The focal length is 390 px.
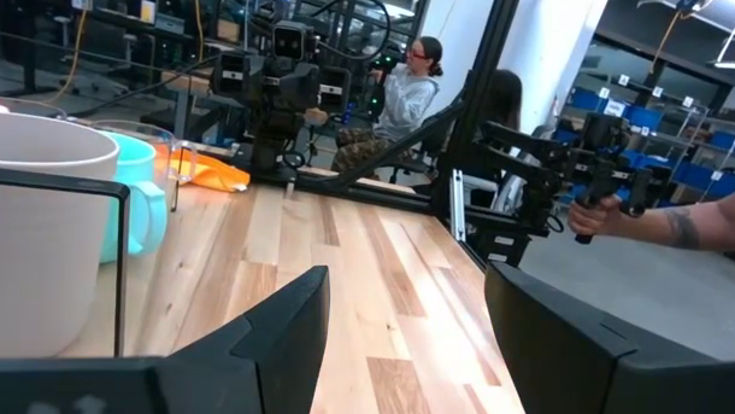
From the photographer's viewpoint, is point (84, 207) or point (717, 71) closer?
point (84, 207)

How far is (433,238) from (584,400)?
60.0 centimetres

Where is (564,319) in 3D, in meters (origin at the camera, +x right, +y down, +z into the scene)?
(0.036, 0.020, 0.070)

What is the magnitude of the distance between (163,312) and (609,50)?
14.405ft

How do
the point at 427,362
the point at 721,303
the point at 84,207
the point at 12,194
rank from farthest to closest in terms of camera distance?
the point at 721,303 → the point at 427,362 → the point at 84,207 → the point at 12,194

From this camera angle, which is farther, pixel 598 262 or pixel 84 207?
pixel 598 262

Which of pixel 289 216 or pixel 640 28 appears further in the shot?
pixel 640 28

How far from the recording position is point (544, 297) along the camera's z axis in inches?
3.18

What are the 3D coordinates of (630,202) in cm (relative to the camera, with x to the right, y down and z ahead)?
(43.9, -0.8, 64.3)

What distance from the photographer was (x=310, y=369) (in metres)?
0.085

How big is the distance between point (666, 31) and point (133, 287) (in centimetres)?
462.3

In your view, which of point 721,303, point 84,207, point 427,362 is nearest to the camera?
point 84,207

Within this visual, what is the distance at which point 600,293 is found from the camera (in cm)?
258.9

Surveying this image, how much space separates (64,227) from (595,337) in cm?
25.1

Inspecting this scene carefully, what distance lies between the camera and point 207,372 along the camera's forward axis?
1.74 inches

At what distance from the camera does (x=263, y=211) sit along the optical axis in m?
0.577

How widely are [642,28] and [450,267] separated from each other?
13.832 ft

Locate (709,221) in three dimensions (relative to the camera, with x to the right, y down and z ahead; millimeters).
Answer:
(584, 25, 655)

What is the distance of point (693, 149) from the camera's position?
12.108ft

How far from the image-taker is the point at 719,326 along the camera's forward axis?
102.18 inches

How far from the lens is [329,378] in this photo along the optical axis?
313mm

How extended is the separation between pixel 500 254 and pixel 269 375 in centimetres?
89.7

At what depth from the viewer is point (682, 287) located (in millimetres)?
3148
